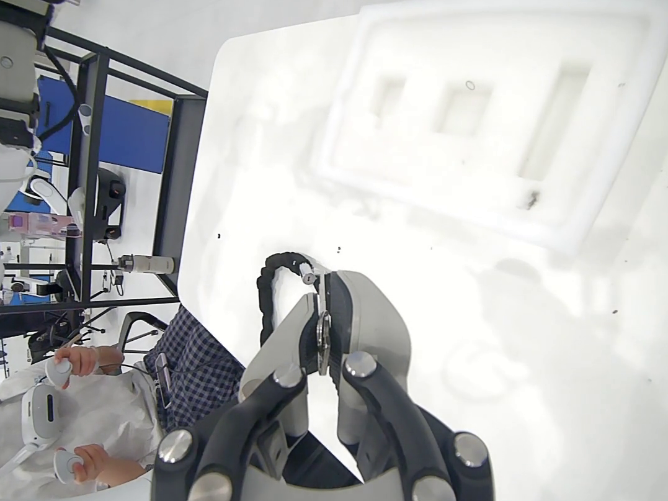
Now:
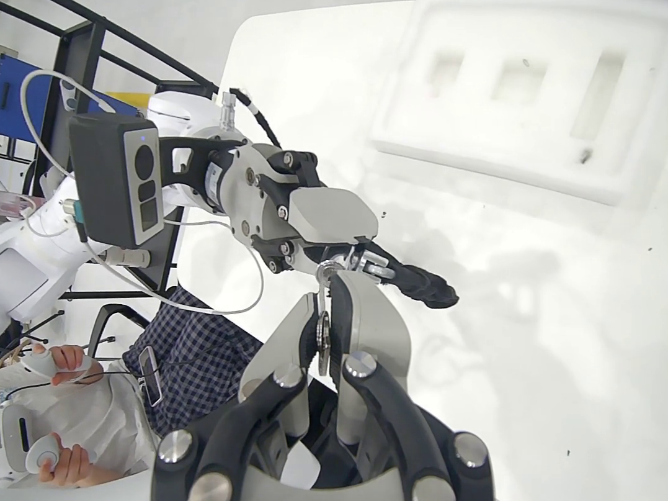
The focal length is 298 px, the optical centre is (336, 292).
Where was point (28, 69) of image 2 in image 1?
[64, 88]
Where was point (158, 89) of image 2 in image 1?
[175, 102]
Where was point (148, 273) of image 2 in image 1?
[173, 279]
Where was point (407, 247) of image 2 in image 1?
hidden
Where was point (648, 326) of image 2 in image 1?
[605, 402]
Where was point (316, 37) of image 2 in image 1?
[280, 60]
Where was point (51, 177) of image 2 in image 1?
[75, 199]
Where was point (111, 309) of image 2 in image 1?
[134, 316]
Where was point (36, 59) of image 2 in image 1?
hidden
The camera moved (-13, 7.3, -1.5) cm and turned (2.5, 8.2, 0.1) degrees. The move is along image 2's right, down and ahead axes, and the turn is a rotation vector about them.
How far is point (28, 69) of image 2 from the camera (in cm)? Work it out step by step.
Same point in image 1: (64, 88)
Lens distortion: too large to triangulate
Depth ≈ 136.6 cm
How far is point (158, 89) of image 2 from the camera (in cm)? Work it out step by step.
Same point in image 1: (175, 102)
Lens distortion: too large to triangulate
Depth ≈ 113.1 cm
